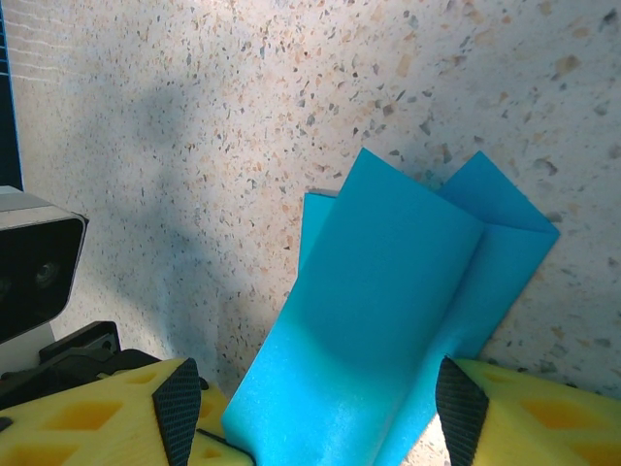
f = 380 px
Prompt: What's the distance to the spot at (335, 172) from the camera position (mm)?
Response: 117

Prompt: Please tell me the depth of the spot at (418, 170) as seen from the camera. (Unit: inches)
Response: 3.8

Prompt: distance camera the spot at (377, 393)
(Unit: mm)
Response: 94

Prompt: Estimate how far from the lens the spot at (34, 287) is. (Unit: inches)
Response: 4.9

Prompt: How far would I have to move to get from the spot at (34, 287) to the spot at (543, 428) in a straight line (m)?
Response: 0.145

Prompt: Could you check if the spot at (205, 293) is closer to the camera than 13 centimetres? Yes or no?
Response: No.

